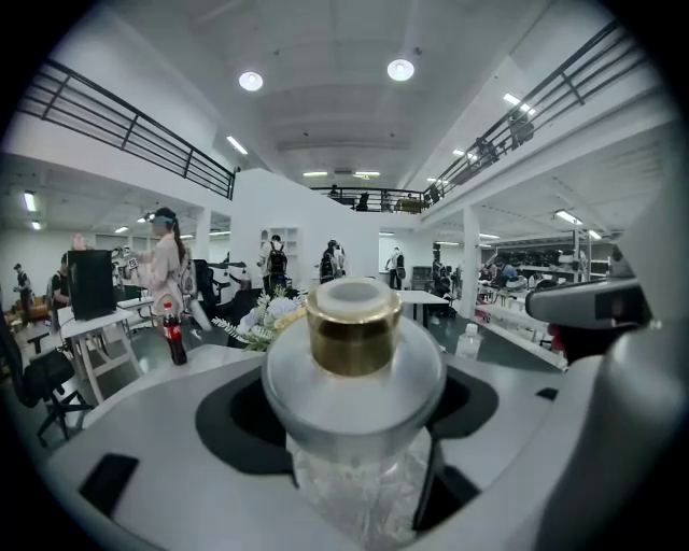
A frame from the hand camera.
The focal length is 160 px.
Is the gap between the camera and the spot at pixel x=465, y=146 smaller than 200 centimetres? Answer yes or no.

no

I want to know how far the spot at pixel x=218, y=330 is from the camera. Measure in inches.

around 79.5 inches

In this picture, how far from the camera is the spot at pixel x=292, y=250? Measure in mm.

around 3574 millimetres

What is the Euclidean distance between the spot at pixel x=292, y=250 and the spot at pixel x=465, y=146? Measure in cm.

around 625.9 centimetres

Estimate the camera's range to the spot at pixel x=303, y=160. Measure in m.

around 5.990 metres

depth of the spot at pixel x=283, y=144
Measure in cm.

around 491.2 centimetres

